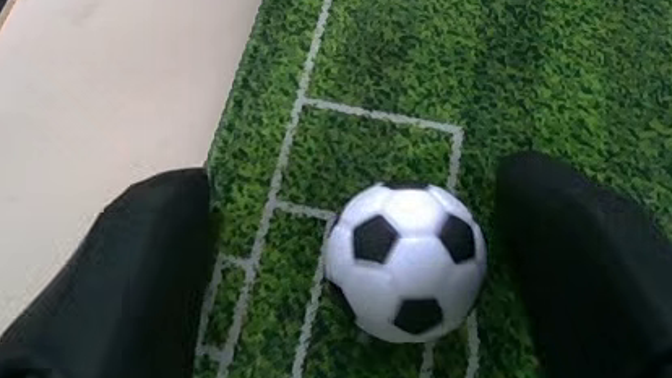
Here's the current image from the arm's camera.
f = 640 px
I need the width of the ball. (Unit: cm)
-> 2.3 cm
How far from the camera would you say the ball is?
(A) 16.2 cm
(B) 30.7 cm
(C) 8.5 cm
-> (C) 8.5 cm
